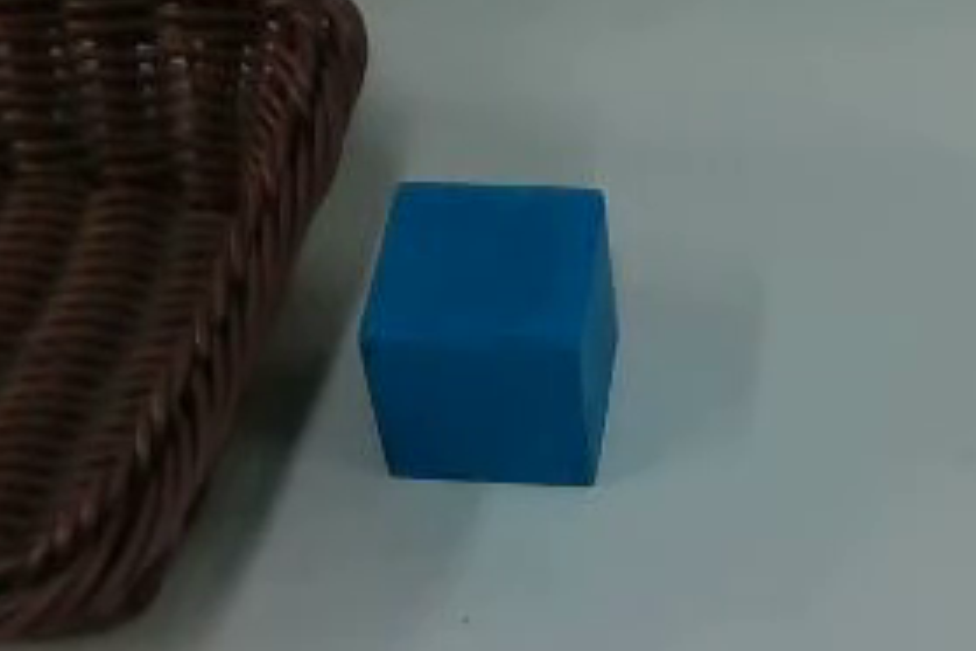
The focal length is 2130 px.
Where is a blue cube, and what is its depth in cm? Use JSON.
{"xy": [491, 320], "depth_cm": 46.3}
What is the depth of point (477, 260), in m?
0.474
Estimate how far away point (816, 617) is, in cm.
46.8
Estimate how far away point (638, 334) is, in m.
0.524
